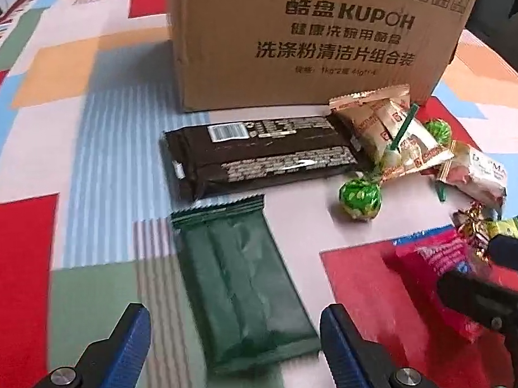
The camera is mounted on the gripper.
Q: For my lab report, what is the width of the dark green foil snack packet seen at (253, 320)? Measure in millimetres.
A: ~49 millimetres.
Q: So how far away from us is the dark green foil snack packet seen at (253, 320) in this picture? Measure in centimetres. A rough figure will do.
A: ~15 centimetres.
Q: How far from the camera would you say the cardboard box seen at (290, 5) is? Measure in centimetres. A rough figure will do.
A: ~18 centimetres.
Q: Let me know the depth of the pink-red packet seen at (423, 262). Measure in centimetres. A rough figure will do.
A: ~16 centimetres.
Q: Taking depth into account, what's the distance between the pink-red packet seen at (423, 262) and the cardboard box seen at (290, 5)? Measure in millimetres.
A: ~169 millimetres.
